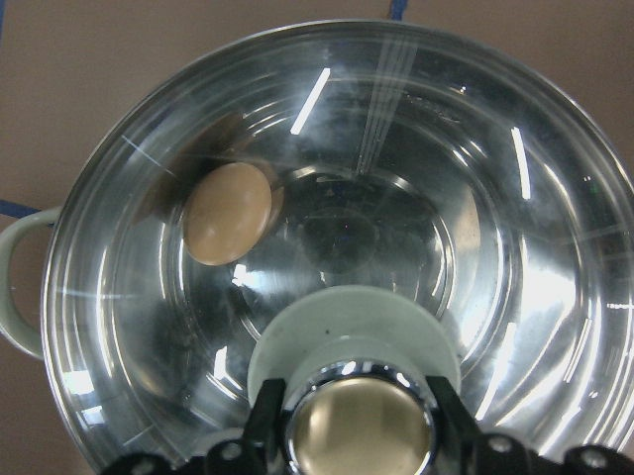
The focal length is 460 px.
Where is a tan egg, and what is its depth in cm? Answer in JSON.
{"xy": [228, 208], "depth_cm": 23.4}
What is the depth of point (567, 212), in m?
0.18
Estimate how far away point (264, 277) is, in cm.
27.7
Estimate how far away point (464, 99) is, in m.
0.18
